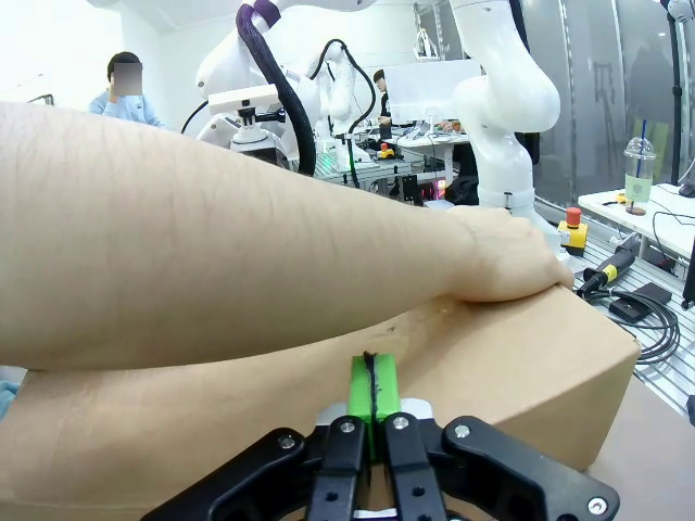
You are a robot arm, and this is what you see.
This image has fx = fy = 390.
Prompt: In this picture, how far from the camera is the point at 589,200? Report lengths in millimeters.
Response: ~934 millimeters

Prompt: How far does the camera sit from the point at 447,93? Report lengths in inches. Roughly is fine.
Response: ~83 inches

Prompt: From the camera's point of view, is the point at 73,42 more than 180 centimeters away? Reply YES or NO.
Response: YES

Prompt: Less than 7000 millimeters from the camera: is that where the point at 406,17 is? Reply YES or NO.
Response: YES

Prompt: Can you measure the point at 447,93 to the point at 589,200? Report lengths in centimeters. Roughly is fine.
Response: ~144 centimeters

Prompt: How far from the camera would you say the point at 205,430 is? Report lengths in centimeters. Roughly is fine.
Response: ~15 centimeters

